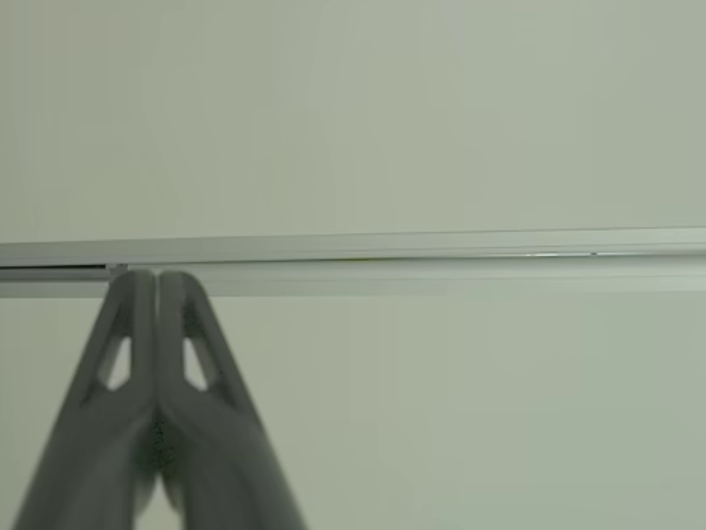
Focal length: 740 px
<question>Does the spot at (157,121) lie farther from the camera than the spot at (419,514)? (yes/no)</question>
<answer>no</answer>
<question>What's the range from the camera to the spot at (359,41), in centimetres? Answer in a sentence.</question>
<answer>Its depth is about 59.3 centimetres.</answer>
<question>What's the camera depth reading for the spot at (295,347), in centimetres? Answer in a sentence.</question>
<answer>Its depth is about 72.3 centimetres.</answer>
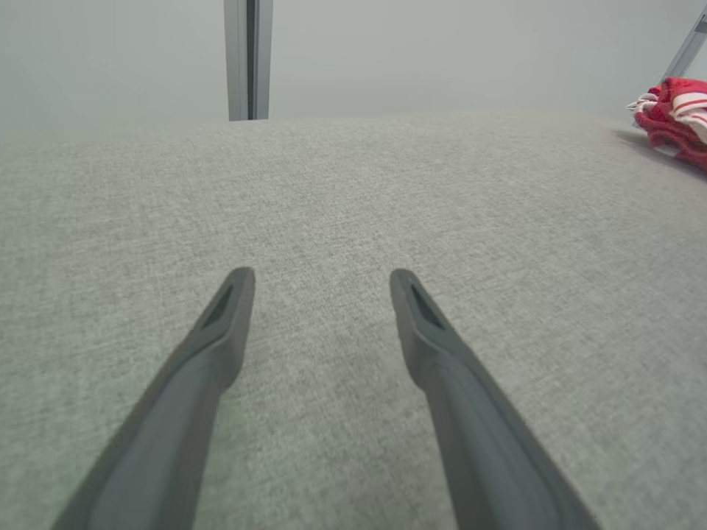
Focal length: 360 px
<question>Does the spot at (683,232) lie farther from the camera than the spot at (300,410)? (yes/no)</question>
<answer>yes</answer>
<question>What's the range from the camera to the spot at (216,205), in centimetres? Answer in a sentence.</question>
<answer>Its depth is about 16.6 centimetres.</answer>
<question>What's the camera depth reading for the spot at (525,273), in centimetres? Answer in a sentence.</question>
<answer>Its depth is about 16.0 centimetres.</answer>
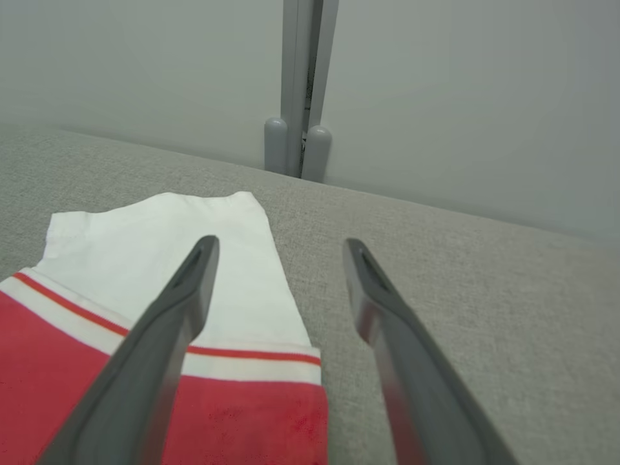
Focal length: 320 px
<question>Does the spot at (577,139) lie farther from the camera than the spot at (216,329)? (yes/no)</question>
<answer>yes</answer>
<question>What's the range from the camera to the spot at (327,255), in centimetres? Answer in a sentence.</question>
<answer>Its depth is about 20.4 centimetres.</answer>
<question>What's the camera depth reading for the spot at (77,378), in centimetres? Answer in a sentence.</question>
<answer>Its depth is about 13.4 centimetres.</answer>
